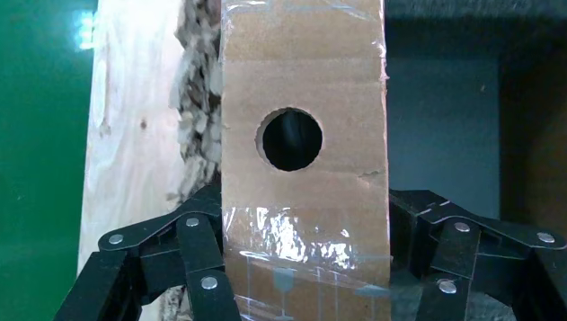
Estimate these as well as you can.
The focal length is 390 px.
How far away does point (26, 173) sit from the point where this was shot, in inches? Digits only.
15.9
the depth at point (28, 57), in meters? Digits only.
0.400
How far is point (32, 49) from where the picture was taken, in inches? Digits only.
15.7
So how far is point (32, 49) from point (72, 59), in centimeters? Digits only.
4.6
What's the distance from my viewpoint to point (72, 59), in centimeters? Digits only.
39.6
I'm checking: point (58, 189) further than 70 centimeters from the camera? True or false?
False.
